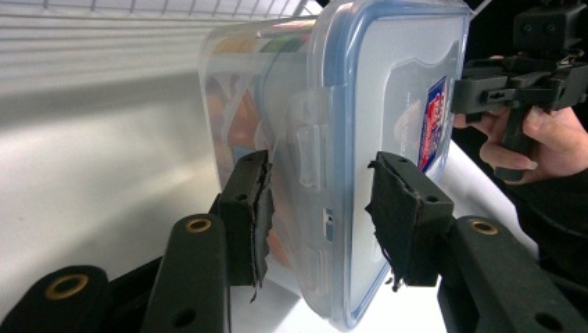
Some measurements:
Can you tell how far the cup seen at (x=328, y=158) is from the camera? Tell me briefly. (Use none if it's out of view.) none
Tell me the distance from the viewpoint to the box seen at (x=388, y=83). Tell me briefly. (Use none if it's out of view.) Approximately 4.6 inches.
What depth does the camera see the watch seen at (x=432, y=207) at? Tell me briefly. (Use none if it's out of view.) none
